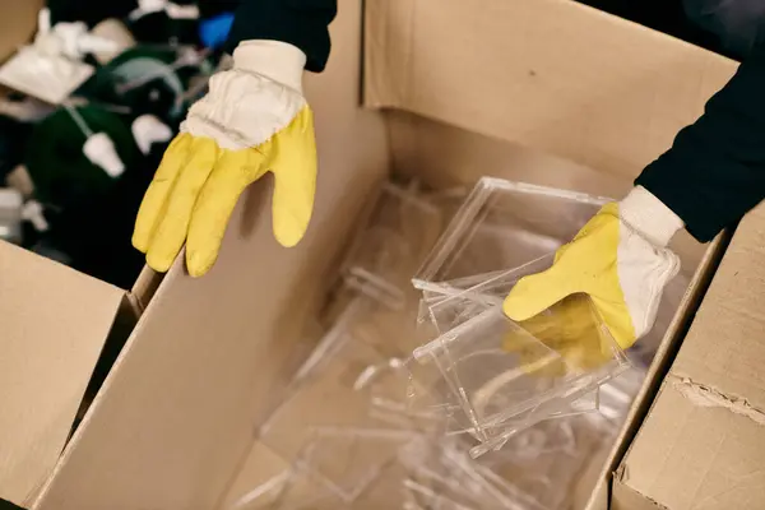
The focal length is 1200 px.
Q1. What's the minimum gripper opening that fits around the yellow rubber glove at (232, 158) in metres?
A1. 0.126

Q2. The yellow rubber glove at (232, 158) — real length in metres?
A2. 0.213

Q3. depth from camera for the clear plastic container at (524, 366)
Use metres.
A3. 1.026

